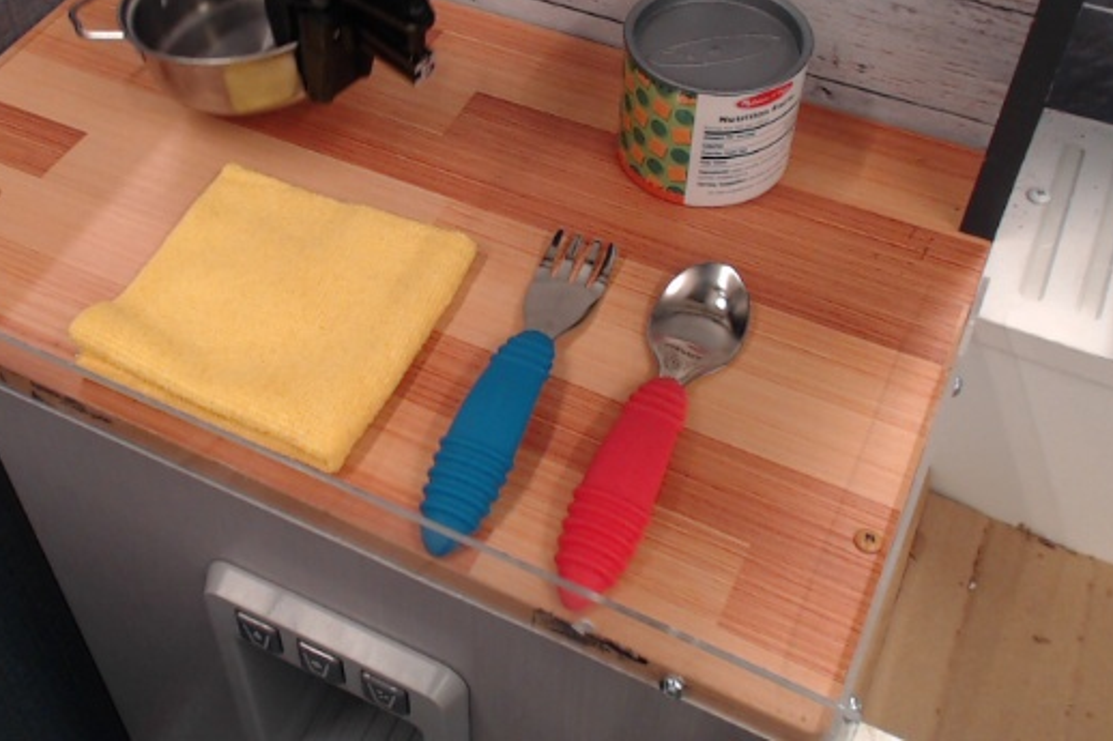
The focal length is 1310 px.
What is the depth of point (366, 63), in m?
0.494
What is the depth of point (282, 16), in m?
0.469
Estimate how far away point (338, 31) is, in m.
0.453
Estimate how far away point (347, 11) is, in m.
0.451
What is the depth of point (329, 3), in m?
0.453
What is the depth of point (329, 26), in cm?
45.0
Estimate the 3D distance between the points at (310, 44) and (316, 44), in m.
0.004
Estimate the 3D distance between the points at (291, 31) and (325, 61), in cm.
2.3
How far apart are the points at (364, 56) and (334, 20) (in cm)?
4.4
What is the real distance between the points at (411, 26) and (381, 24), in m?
0.026
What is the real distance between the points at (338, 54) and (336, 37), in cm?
0.9
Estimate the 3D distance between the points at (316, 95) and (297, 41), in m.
0.021
